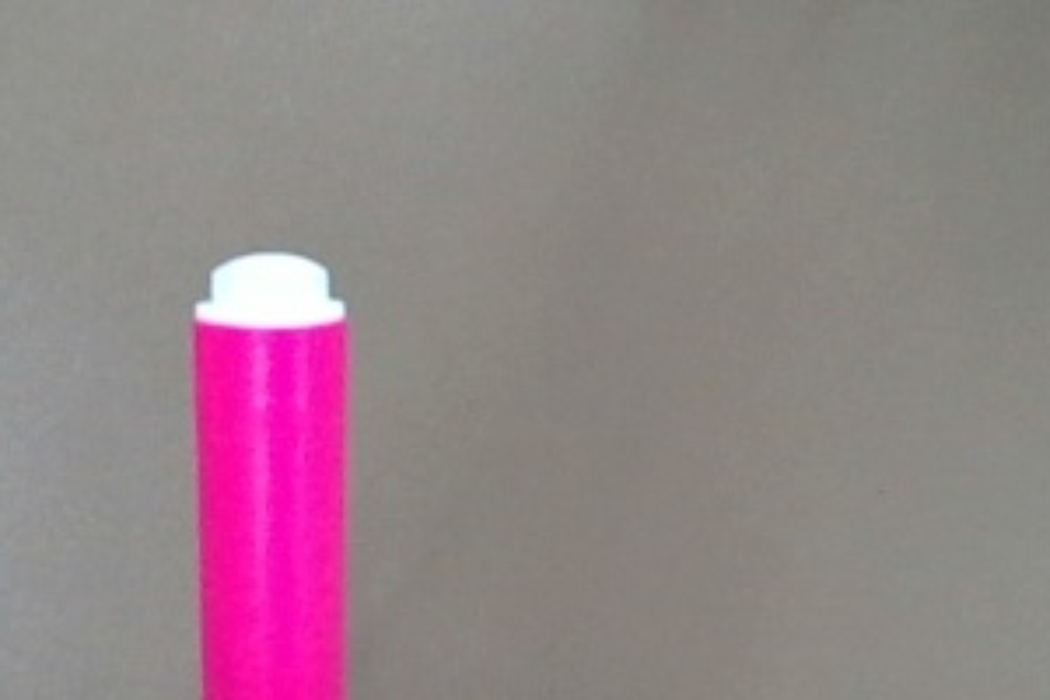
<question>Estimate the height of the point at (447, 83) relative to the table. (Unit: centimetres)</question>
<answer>0.0 centimetres</answer>
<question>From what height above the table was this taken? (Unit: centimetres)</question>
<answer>28.0 centimetres</answer>
